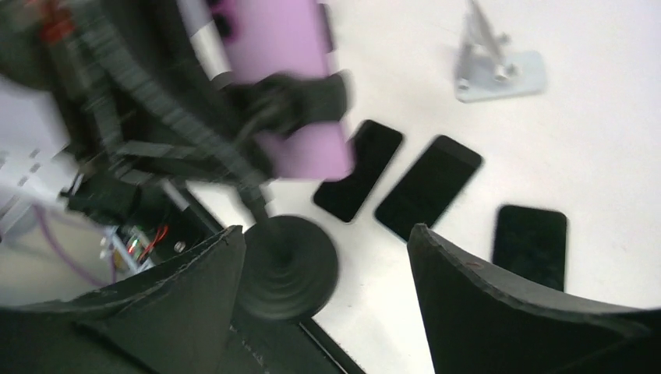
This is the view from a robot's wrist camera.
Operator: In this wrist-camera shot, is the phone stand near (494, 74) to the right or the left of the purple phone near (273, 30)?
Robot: Right.
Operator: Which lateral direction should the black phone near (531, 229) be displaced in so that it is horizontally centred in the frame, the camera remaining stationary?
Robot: Left.
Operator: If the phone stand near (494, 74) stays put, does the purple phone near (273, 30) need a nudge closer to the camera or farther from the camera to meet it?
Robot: Farther.
